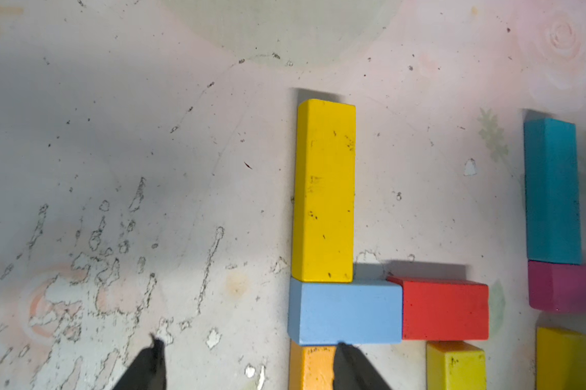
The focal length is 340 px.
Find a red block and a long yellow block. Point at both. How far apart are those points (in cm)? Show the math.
Red block: pixel (444, 311), depth ≈ 19.4 cm
Long yellow block: pixel (323, 190), depth ≈ 18.1 cm
Offset across the image ≈ 9.6 cm
Depth offset = 19.4 − 18.1 = 1.3 cm
Straight-line distance = √(offset across the image² + depth offset²) = √(9.6² + 1.3²) = 9.7 cm
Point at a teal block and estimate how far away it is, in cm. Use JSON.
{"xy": [553, 190], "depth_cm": 22.6}
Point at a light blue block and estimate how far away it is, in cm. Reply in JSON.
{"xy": [344, 311], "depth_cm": 17.7}
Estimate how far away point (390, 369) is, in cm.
19.6
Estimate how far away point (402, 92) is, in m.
0.218
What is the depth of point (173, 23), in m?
0.183
